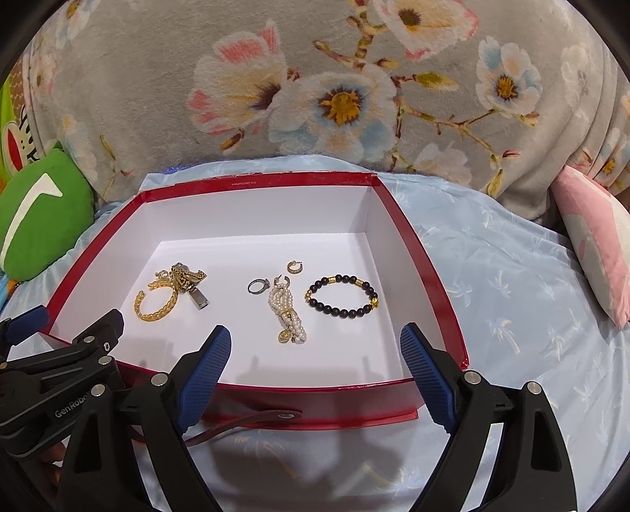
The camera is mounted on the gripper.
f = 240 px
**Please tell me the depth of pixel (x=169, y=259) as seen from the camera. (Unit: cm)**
29.5 cm

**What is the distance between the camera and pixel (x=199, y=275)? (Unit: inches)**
10.6 in

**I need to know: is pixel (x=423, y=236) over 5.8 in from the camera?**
yes

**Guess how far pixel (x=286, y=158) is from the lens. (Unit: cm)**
38.5 cm

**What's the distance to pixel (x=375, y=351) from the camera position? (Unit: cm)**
20.2 cm

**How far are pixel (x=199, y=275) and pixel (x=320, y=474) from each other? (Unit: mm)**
243 mm

